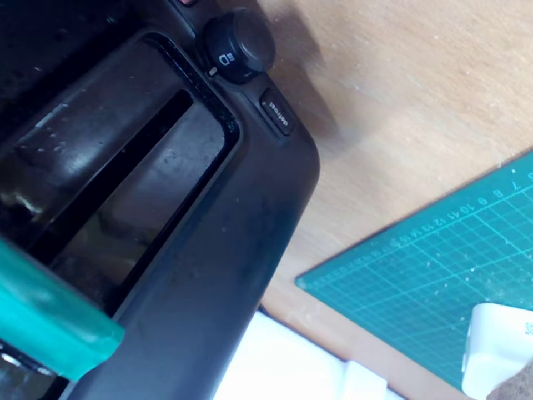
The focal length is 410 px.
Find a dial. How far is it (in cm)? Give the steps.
Position in the image: (240, 39)
Edges: (209, 61), (269, 31)
Apparent size = √((269 − 209)² + (61 − 31)²) = 67 px
Real size ≈ 3.6 cm
Distance = focal length × real size ÷ apparent size = 410 × 3.6 ÷ 67 = 22.0 cm
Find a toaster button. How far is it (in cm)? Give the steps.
Position in the image: (276, 112)
Edges: (264, 92), (292, 129)
Apparent size = √((292 − 264)² + (129 − 92)²) = 46 px
Real size ≈ 2.8 cm
Distance = focal length × real size ÷ apparent size = 410 × 2.8 ÷ 46 = 25.0 cm
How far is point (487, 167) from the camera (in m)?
0.29
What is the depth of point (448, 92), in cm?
26.3
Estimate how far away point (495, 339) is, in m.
0.39
